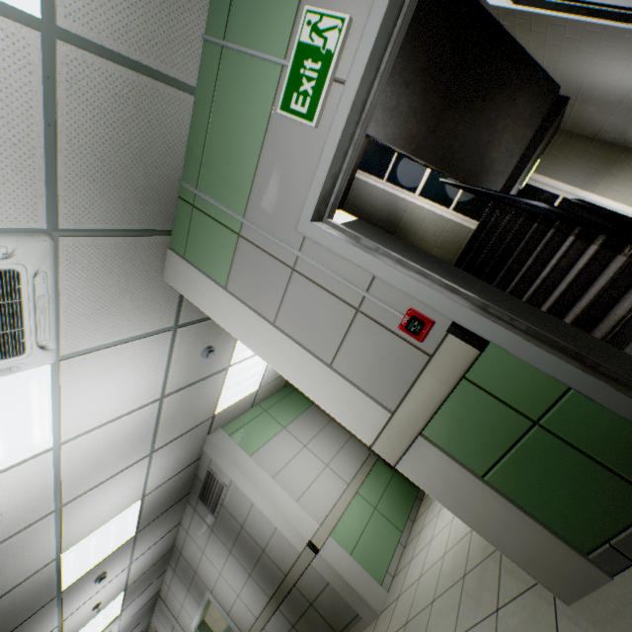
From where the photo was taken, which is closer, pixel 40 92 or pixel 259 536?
pixel 40 92

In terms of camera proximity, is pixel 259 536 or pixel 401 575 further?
pixel 259 536

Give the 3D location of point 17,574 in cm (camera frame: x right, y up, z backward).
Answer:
(-310, -268, -328)

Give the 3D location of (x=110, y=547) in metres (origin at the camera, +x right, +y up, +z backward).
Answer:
(-2.95, -3.31, -4.52)

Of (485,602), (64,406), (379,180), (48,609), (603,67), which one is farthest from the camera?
(379,180)

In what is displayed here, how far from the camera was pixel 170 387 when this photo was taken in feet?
11.9

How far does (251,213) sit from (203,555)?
6784 mm

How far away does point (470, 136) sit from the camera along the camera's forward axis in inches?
163

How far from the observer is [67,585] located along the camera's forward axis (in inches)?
164

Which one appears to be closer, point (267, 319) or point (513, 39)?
point (267, 319)

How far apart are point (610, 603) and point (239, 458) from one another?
448cm

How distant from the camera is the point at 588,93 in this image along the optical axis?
163 inches

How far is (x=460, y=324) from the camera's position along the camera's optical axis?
1513 millimetres

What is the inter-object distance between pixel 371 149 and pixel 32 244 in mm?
7660

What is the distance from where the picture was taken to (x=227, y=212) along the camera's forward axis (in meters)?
2.19

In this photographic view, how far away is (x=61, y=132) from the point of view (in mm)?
1688

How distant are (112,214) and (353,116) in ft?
5.47

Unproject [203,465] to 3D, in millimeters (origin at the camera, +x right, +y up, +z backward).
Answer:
(-1891, -2524, -5332)

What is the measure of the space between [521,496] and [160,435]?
391 centimetres

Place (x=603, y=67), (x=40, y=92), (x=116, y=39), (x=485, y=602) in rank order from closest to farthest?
(x=40, y=92) → (x=116, y=39) → (x=485, y=602) → (x=603, y=67)

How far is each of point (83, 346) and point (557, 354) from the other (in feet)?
10.1

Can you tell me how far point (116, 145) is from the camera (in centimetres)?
192

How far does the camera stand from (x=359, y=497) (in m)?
5.18
